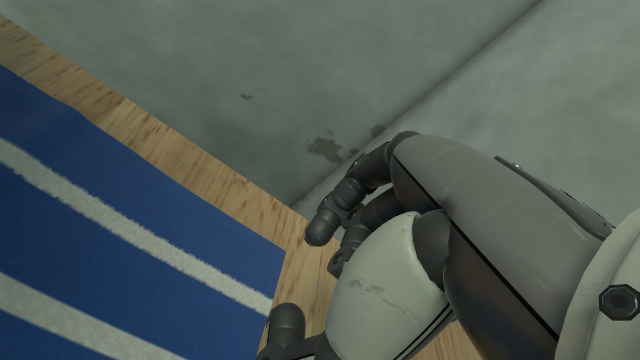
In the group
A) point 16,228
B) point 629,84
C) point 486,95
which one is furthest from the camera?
point 486,95

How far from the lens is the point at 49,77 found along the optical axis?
0.203 m

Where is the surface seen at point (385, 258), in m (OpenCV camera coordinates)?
(0.014, 0.017, 0.077)

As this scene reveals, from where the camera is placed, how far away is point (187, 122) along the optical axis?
0.934m

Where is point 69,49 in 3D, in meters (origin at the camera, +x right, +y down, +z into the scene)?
(-0.576, -0.300, 0.838)

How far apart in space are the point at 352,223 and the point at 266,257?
0.103 meters

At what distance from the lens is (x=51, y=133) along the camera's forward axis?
18.3cm

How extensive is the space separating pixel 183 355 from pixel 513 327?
15.8 centimetres

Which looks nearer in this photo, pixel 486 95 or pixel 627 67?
pixel 627 67

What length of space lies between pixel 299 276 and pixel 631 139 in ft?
1.311

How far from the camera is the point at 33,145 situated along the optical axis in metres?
0.174

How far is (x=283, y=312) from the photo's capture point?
12.2 centimetres

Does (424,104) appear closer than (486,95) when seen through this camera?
No

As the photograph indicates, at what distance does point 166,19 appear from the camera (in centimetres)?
77.4

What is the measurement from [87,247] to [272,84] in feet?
2.374

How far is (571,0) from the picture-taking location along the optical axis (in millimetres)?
617

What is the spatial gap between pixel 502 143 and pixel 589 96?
11.9 cm

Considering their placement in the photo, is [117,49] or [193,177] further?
[117,49]

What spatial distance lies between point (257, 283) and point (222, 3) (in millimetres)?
691

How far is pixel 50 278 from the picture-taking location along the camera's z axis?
0.493 ft

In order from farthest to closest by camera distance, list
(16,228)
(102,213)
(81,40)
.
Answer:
(81,40) → (102,213) → (16,228)

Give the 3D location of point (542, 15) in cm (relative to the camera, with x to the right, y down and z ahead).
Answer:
(40.1, -29.6, 65.7)

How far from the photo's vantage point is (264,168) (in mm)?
1006
